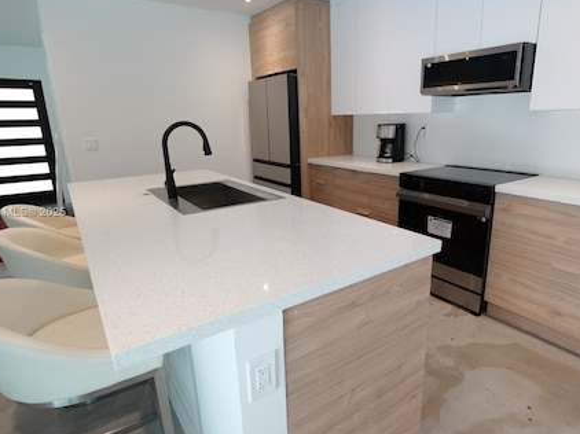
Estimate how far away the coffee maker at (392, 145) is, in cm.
331.8
